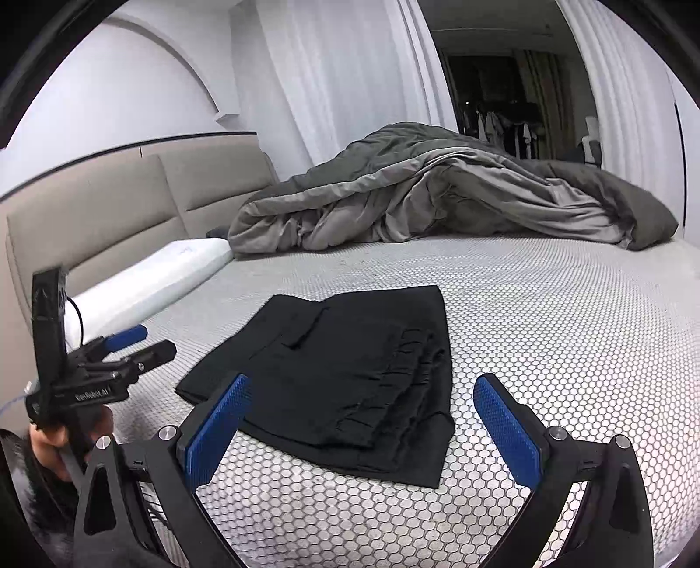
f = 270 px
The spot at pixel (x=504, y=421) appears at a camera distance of 7.8 cm.
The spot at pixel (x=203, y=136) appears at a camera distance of 132.7 cm.
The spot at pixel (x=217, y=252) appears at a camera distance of 87.7 cm.
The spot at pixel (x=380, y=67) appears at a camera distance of 132.8 cm.
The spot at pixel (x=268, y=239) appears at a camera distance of 85.0 cm.
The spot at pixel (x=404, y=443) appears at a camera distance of 17.1 cm.
